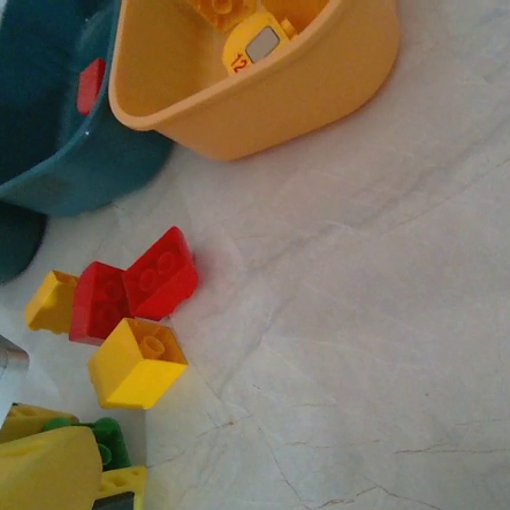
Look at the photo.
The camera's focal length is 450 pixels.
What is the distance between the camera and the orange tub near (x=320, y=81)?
20.6cm
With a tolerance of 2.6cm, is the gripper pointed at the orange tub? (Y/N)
N
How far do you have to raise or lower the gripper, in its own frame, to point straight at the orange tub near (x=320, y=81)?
up by 6.2cm
